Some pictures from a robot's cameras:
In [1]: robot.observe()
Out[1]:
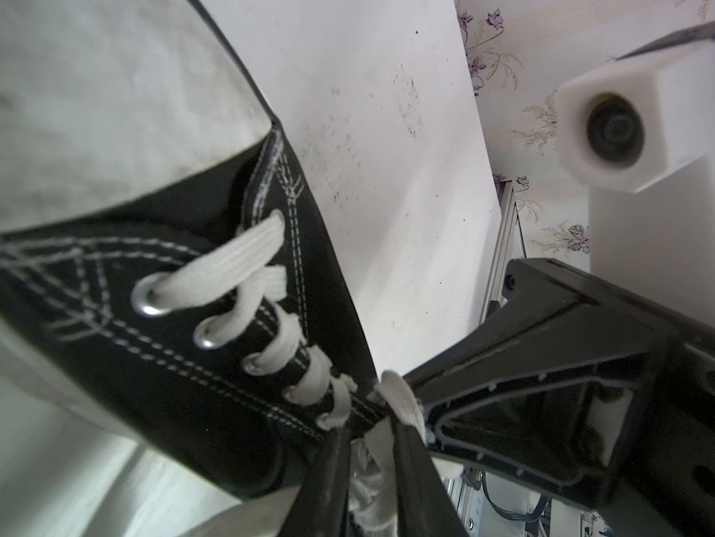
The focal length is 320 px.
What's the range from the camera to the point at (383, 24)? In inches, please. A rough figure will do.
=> around 8 inches
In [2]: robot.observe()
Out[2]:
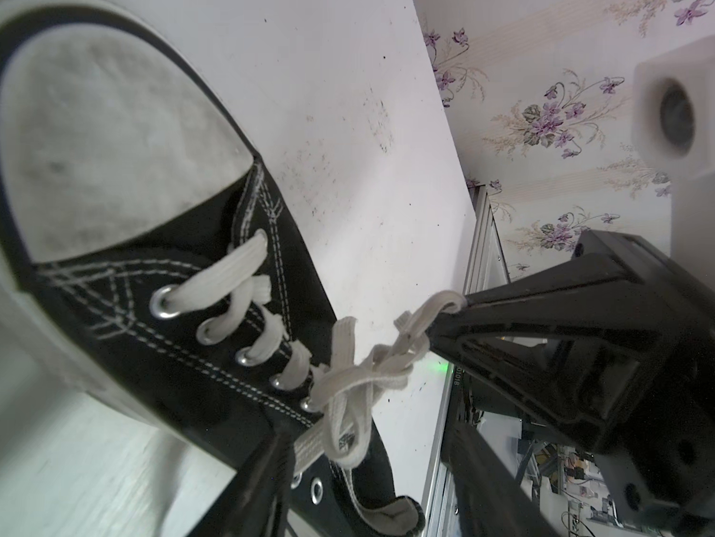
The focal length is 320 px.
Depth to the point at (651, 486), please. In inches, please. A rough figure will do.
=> around 4 inches
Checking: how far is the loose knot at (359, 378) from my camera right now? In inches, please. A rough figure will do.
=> around 4 inches
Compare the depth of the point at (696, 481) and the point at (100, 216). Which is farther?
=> the point at (696, 481)
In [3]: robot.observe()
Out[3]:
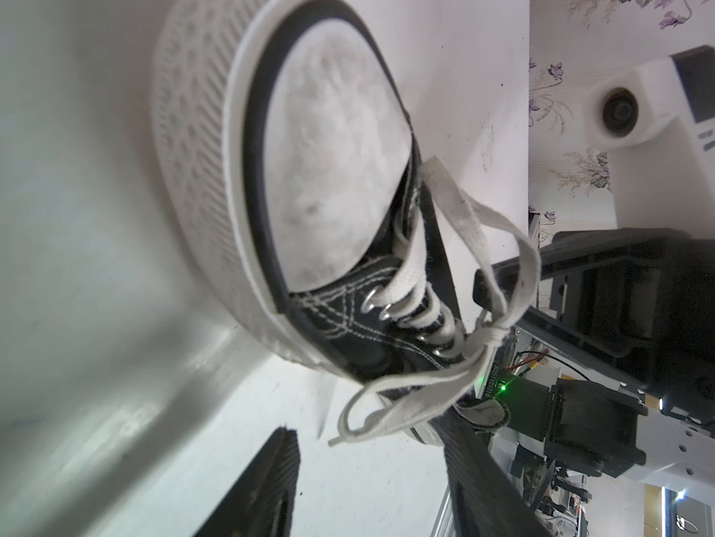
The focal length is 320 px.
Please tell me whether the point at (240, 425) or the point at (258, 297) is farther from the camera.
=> the point at (240, 425)
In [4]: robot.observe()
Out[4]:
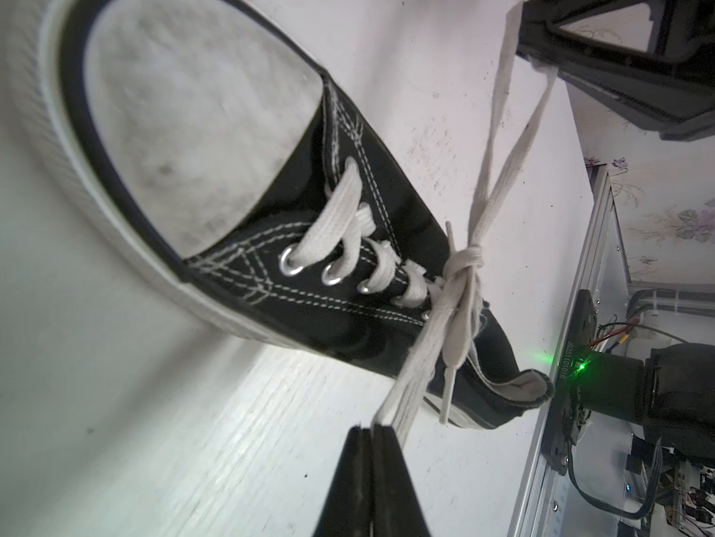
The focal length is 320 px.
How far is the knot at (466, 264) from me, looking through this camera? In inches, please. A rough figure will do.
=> around 5 inches
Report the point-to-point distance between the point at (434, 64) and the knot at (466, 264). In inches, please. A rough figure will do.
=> around 5 inches
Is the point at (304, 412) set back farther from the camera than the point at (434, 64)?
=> no
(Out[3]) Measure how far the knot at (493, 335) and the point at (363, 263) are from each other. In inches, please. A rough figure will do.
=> around 3 inches
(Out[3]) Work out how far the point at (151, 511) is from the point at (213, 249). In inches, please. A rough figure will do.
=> around 3 inches
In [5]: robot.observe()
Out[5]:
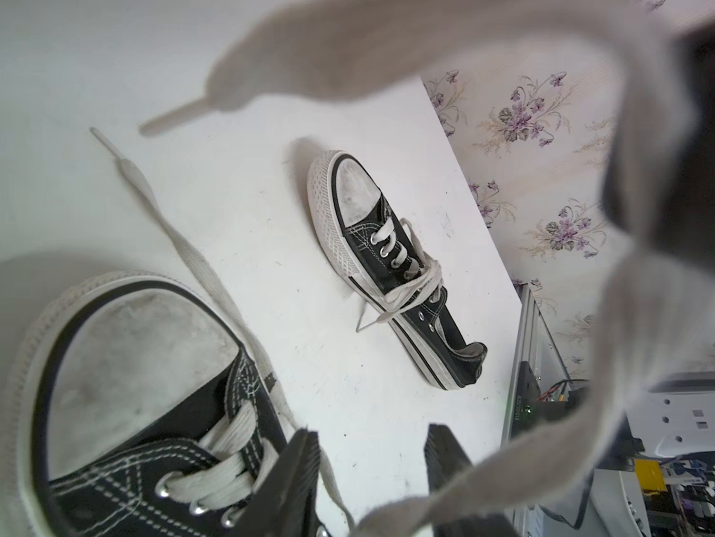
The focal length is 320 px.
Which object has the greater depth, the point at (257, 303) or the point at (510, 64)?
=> the point at (510, 64)
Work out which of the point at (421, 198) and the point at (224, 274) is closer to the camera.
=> the point at (224, 274)
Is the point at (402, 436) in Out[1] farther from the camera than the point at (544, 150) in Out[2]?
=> no
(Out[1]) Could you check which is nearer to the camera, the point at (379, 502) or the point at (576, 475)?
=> the point at (379, 502)
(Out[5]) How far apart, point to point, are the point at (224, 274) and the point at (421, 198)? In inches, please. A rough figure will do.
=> around 12 inches
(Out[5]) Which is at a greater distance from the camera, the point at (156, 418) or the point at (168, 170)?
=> the point at (168, 170)
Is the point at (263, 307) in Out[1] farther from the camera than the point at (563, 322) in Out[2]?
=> no
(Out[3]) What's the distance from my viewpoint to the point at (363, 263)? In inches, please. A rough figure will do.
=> around 3 inches
